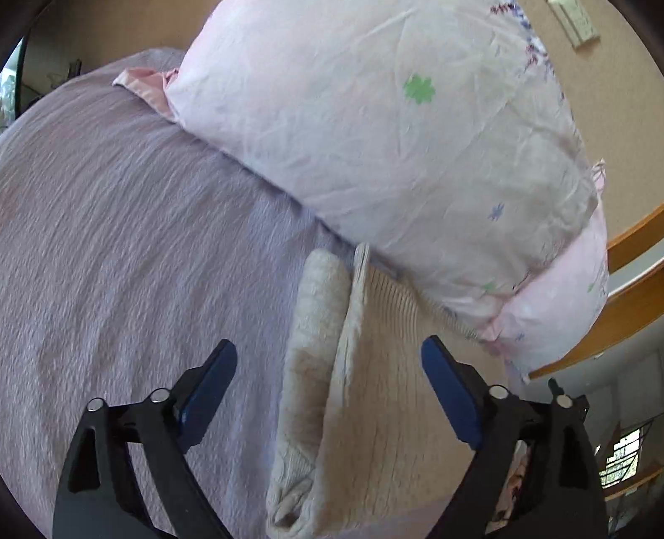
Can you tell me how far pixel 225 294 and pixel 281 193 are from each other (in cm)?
10.7

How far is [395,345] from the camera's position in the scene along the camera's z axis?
22.1 cm

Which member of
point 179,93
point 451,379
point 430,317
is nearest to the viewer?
point 451,379

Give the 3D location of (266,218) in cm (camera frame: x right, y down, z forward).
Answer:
(-5.1, -4.1, 19.7)

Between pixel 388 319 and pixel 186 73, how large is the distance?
0.283 meters

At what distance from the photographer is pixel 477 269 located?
0.256 m

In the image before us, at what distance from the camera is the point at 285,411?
137 mm

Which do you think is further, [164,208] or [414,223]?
[414,223]

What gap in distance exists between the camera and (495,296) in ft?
1.025

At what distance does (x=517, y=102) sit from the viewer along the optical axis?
14.5cm

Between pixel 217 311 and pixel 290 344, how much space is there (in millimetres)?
52

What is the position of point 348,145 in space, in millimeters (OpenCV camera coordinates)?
(12, -86, 165)

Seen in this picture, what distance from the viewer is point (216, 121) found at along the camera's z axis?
0.532 ft

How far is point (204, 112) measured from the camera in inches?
6.21

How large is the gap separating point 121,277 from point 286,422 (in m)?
0.126

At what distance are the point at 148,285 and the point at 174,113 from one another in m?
0.155

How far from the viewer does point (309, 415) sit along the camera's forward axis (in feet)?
0.469

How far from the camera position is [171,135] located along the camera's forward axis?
161 mm

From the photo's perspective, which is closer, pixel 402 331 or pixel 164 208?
pixel 164 208

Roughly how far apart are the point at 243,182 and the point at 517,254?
310 millimetres

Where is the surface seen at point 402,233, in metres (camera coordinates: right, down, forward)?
(0.061, -0.031, 0.217)

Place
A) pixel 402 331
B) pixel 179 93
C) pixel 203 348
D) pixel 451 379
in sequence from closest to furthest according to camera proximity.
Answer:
pixel 451 379, pixel 203 348, pixel 179 93, pixel 402 331

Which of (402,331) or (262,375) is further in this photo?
(402,331)
